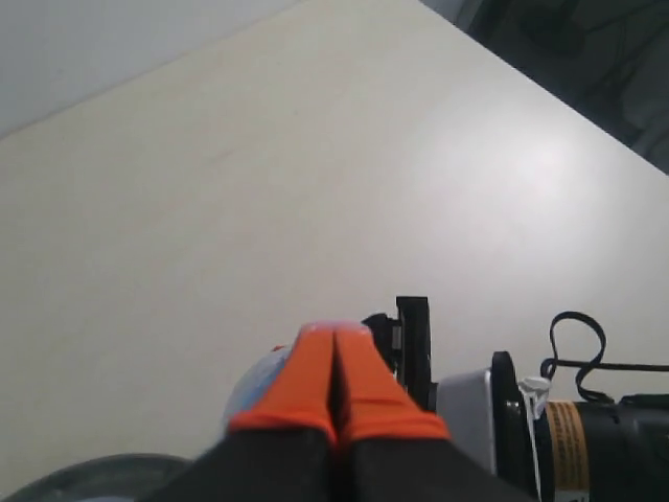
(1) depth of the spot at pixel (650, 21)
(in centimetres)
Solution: 165.5 centimetres.
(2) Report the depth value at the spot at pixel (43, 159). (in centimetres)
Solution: 49.1 centimetres.
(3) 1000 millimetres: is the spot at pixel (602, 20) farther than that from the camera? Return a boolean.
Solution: True
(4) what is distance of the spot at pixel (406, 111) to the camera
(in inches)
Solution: 25.8 inches.
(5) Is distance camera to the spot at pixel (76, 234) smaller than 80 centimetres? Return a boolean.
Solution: True
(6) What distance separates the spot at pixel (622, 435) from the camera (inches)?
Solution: 10.5 inches.
